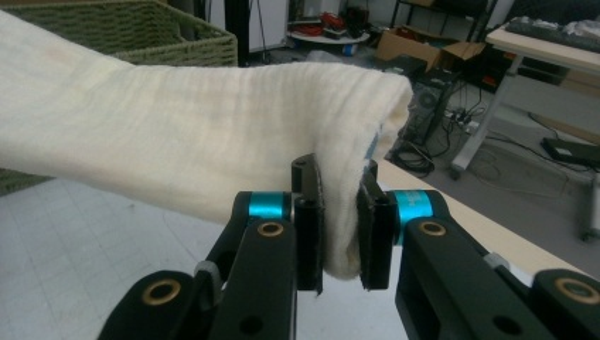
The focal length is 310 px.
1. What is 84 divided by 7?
It's 12.
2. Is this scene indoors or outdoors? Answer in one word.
Indoors
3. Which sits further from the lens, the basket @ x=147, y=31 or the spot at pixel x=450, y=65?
the spot at pixel x=450, y=65
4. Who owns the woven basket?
The photo can't tell me that.
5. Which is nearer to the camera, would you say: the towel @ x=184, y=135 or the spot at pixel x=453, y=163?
the towel @ x=184, y=135
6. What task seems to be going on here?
A gripper is holding a piece of cloth, perhaps to move or fold it.
